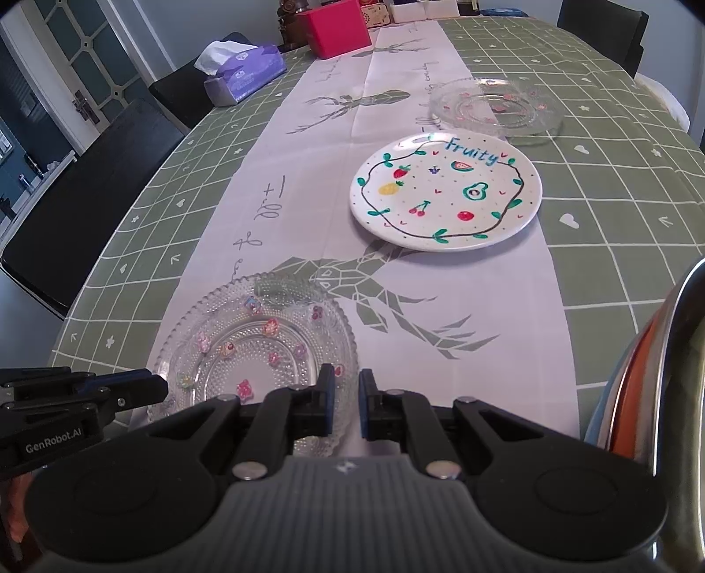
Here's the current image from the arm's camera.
[request] What is the distance between the pink box at (336, 26) and the surface at (378, 159), measured point to point?
[reply] Approx. 20.5 inches
[request] What is the distance between the surface at (541, 370) and the purple tissue box at (245, 73), measured point to point?
[reply] Approx. 27.1 inches
[request] What is the distance between the surface at (551, 377) and the surface at (247, 31), measured point to point?
[reply] Approx. 49.0 inches
[request] What is the distance between the surface at (291, 190) and the surface at (458, 183), measured point to point?
[reply] Approx. 6.1 inches
[request] distance camera the surface at (378, 159)
[reply] Approx. 10.7 inches
